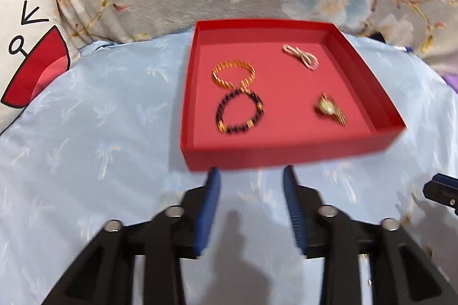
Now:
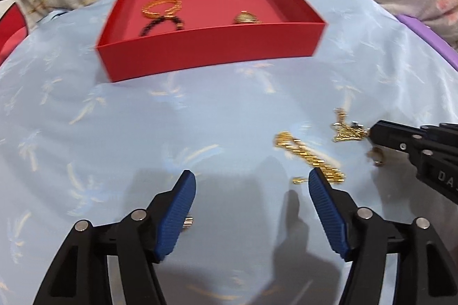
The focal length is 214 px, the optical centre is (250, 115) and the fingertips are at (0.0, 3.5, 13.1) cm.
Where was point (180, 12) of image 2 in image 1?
[254, 84]
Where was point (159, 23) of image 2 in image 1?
[234, 97]
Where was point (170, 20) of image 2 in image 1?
[247, 95]
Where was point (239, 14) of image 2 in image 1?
[320, 100]
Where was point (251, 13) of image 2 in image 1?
[331, 99]
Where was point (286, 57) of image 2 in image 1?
[363, 154]
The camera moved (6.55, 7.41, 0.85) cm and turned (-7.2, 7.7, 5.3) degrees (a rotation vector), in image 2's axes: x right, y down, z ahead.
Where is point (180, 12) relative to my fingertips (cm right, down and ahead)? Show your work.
Match in image 1: (254, 84)
Lens distortion: too large to triangulate
Depth by eye: about 27.5 cm
Right of the camera: about -10.3 cm
Down from the camera: about -15.1 cm
Offset = (right, down, depth) - fingertips = (-10.3, -15.1, 27.5) - (0.0, 3.5, 13.1) = (-10.3, -18.6, 14.4) cm
Would closing now pinch that exact spot? no
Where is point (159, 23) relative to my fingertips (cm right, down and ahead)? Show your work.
Match in image 1: (234, 97)
Lens distortion: too large to triangulate
Depth by eye: about 25.5 cm
Right of the camera: about -12.6 cm
Down from the camera: about -12.7 cm
Offset = (right, down, depth) - fingertips = (-12.6, -12.7, 25.5) - (0.0, 3.5, 13.1) = (-12.6, -16.2, 12.4) cm
Would closing now pinch that exact spot? no
